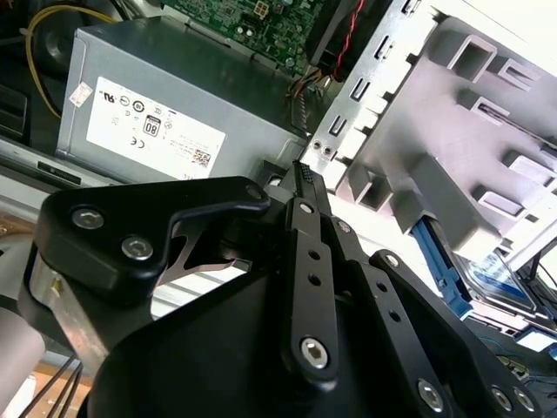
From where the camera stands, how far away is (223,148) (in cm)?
21.2

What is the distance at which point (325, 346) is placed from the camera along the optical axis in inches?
2.60

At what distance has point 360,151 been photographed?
1.216ft

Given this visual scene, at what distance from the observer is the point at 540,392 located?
1.882 meters

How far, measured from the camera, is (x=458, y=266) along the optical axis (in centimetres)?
30.2

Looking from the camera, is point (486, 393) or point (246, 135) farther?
point (246, 135)

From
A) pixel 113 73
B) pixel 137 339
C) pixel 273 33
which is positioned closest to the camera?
pixel 137 339

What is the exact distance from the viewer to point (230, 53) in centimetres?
31.0

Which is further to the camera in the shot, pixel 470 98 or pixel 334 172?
pixel 334 172

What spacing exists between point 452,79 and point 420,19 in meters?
0.064

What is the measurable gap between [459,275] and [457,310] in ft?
0.108

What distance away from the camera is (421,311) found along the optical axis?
10.0 centimetres

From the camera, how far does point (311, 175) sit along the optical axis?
0.154m

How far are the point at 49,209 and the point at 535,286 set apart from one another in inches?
54.75

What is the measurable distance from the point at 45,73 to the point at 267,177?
10.79 inches

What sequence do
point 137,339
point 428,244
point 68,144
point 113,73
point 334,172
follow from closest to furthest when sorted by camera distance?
1. point 137,339
2. point 113,73
3. point 68,144
4. point 428,244
5. point 334,172

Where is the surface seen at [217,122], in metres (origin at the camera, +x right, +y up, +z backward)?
(-0.036, 0.050, -0.203)

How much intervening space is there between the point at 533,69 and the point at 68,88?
36.5cm

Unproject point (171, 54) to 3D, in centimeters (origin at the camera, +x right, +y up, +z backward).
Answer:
(-6.8, 9.8, -21.9)

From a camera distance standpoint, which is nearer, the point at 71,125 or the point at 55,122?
the point at 71,125

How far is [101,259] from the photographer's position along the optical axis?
6.8cm

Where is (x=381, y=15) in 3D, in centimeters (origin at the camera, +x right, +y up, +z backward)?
(4.9, 9.0, -16.1)
